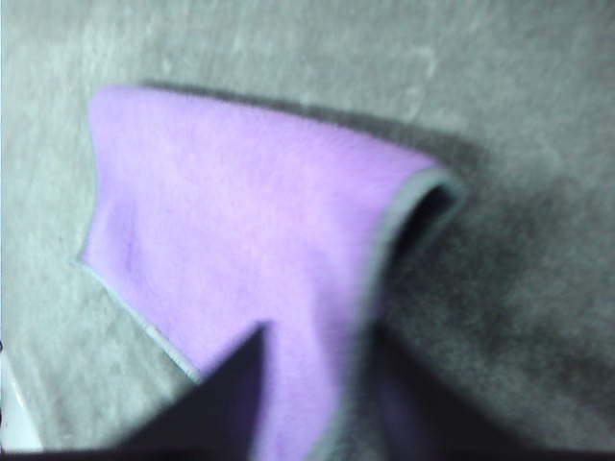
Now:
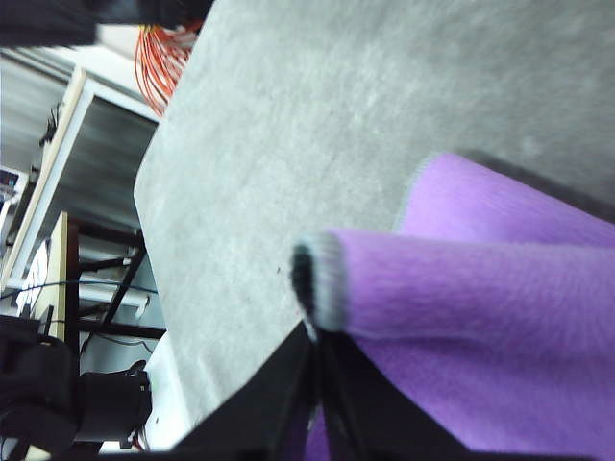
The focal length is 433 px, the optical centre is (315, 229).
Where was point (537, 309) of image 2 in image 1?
moved
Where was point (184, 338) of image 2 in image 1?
[13, 339]
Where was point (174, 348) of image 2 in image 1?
[8, 354]
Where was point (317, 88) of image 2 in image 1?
[63, 75]
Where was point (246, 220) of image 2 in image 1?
[36, 211]
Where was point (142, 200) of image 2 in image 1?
out of view
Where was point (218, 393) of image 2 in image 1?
[39, 367]
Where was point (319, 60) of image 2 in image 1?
[61, 51]
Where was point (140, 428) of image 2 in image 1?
out of view
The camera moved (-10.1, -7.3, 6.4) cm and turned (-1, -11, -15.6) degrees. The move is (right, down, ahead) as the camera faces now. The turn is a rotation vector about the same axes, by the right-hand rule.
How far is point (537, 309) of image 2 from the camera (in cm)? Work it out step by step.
In image 1: it moved, so can't triangulate
Depth: about 12.0 cm
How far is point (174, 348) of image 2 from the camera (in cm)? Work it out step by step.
In image 1: (8, 354)
Lens distortion: small
Corrected for the turn = (8, 354) rotated by (1, 11, 15.6) degrees = (101, 266)
Parallax in y = 266 - 348 = -82 px
Pixels from centre = 266 - 229 = 37 px
Depth = (focal length * move down - pixels from centre * move ahead) / parallax = (433 * (-7.3) - 37 * 6.4) / (-82) = (-3160.9 - 236.8) / (-82) = -3397.7 / (-82) = 41.4 cm
